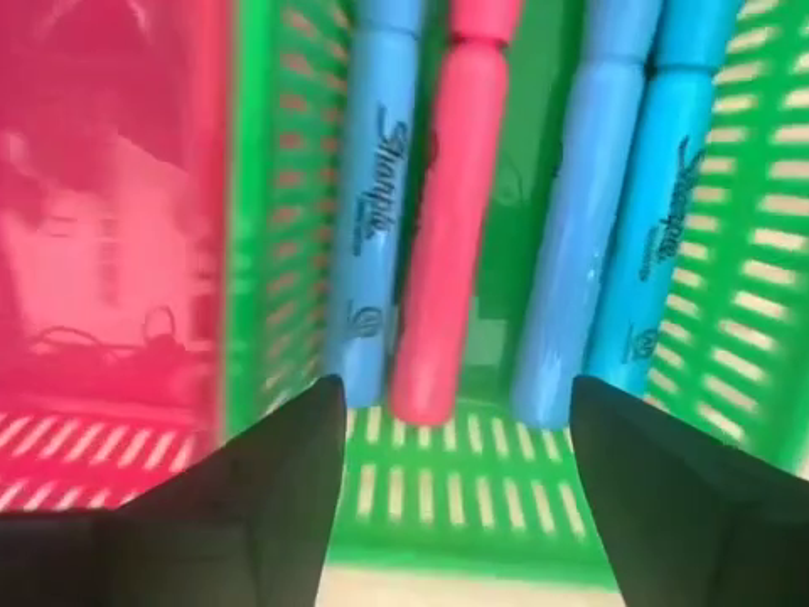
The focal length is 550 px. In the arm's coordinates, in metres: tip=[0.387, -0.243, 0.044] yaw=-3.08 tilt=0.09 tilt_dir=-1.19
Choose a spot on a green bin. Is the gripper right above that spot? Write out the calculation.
Green bin: pixel (509, 253)
Spot straight below the gripper: (454, 344)
Offset right in the image ~ 0.014 m
Offset up in the image ~ 0.022 m
Image right, in the arm's axes = (cos(yaw), sin(yaw)) = (cos(-3.08), sin(-3.08)) = (-0.998, -0.062)
Image up, in the arm's axes = (-sin(yaw), cos(yaw)) = (0.062, -0.998)
Move = offset right * image right + offset up * image up = 0.014 * (-0.998, -0.062) + 0.022 * (0.062, -0.998) = (-0.013, -0.023) m
Target = tip + move = (0.387, -0.243) + (-0.013, -0.023) = (0.374, -0.266) m
Length of the move = sqrt((-0.013)**2 + (-0.023)**2) = 0.026 m
Lined up (within 0.02 m)? 0.026 >= 0.02, so no
